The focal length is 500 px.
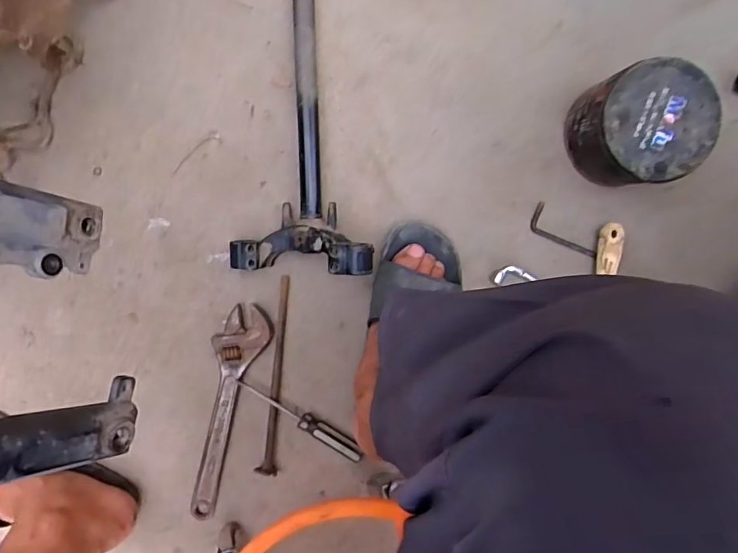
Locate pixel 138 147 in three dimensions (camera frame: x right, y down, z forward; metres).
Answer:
(-0.280, -0.156, 0.602)

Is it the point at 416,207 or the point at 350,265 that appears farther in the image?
the point at 416,207

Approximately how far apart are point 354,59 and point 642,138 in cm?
32.8

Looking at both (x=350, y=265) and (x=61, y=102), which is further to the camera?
(x=61, y=102)

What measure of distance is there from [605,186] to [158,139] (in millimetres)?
529

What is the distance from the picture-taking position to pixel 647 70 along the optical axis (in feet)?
1.650

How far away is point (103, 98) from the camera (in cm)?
59.0

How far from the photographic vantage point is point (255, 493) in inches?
25.61

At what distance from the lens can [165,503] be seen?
2.127 ft

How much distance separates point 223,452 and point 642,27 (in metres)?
0.725

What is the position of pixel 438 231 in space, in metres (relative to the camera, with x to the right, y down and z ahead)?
(0.083, -0.054, 0.597)

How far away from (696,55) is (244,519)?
797 millimetres

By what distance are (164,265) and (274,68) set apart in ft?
0.899

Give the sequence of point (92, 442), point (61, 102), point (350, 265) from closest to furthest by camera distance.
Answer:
point (92, 442), point (350, 265), point (61, 102)

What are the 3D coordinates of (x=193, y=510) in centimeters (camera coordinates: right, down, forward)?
(-22.6, 30.2, 64.4)

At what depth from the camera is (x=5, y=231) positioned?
0.311 metres

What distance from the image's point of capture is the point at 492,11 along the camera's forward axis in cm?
57.7

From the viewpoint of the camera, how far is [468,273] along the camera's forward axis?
0.603 metres

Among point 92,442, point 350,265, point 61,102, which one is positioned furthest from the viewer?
point 61,102

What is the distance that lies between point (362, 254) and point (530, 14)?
34.4 cm

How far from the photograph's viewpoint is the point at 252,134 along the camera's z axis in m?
0.599

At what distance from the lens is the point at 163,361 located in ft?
2.060

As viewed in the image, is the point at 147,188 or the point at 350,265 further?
the point at 147,188
